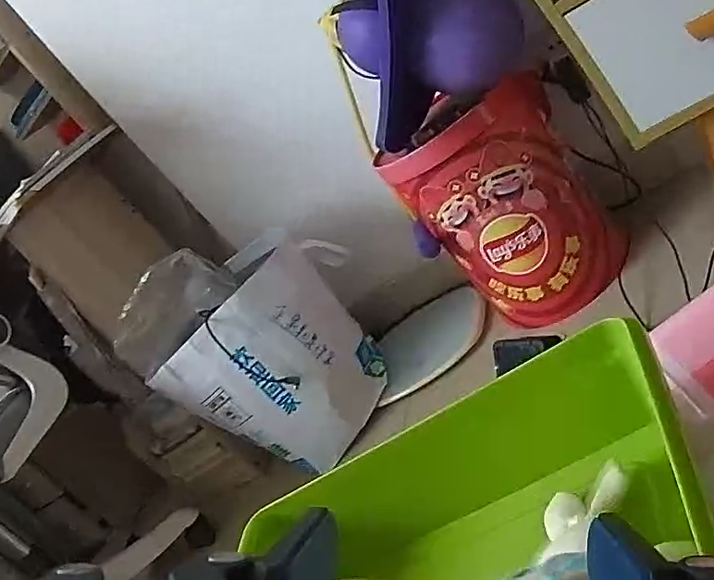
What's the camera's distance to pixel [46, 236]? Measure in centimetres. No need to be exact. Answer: Around 118 centimetres.
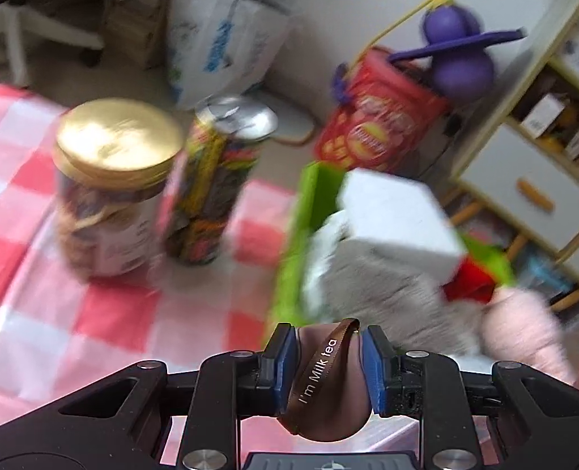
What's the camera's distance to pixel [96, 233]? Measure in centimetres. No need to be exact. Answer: Around 26 centimetres.
